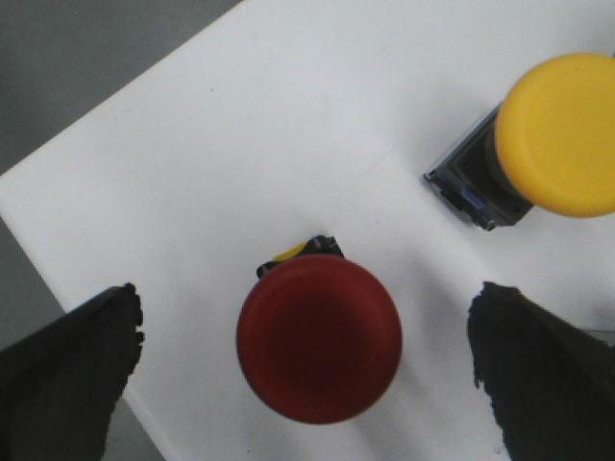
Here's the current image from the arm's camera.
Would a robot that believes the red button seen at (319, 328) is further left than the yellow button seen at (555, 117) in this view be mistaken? no
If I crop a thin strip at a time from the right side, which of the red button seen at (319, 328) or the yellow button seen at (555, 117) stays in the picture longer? the red button
